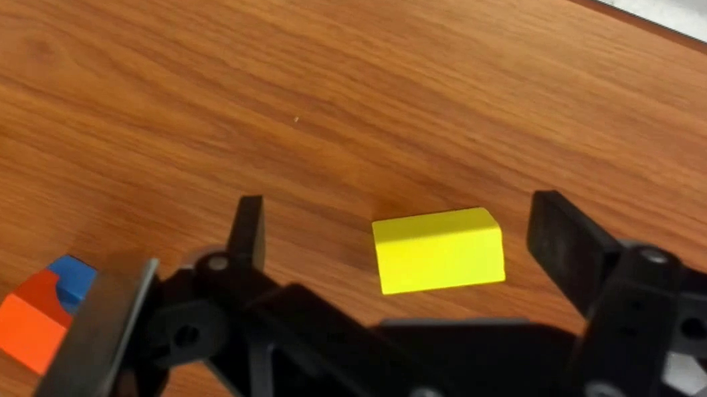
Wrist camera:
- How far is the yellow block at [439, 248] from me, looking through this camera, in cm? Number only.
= 24.8
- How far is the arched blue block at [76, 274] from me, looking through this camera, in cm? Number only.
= 27.7
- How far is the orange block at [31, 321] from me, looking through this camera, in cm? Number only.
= 24.4
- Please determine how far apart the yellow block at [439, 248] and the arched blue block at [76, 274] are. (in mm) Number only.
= 200
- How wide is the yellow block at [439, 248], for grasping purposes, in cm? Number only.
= 3.8
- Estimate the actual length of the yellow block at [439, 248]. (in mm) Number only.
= 62
